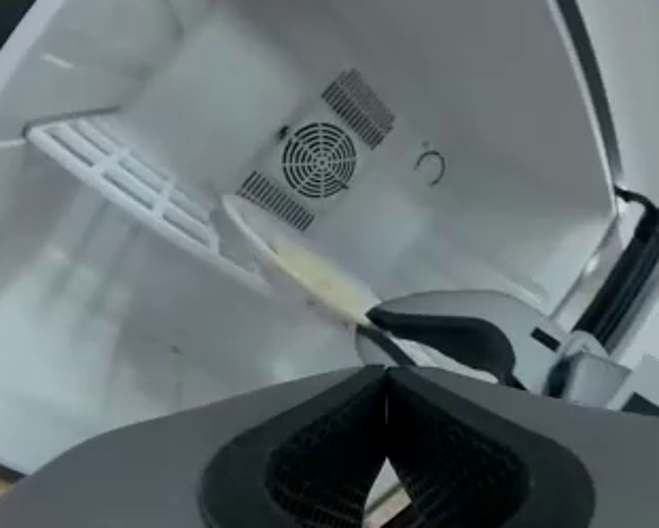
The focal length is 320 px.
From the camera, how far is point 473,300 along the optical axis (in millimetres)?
169

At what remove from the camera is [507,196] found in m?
0.330

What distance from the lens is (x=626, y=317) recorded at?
0.701 feet

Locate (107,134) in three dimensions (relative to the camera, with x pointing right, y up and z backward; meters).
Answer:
(-0.142, 0.075, -0.175)

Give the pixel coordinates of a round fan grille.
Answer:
(314, 162)

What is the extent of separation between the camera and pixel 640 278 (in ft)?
0.682

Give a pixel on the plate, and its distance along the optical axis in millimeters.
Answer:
[297, 276], 195 millimeters

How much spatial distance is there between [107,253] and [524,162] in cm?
43.0

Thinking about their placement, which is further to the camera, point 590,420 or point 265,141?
point 265,141

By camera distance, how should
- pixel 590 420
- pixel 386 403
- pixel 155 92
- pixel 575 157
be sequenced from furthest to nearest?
1. pixel 155 92
2. pixel 575 157
3. pixel 386 403
4. pixel 590 420

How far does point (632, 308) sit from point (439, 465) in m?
0.268

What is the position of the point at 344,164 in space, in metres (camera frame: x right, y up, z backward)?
(0.015, 0.107, -0.334)

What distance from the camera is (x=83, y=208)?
0.273 meters

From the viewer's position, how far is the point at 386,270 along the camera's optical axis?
42.1 cm

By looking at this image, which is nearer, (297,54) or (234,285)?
(297,54)

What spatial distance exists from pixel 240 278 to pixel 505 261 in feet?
0.863

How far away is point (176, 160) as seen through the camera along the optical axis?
28.4 centimetres

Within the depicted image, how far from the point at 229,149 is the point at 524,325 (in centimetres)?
28.4

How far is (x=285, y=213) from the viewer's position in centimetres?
34.4
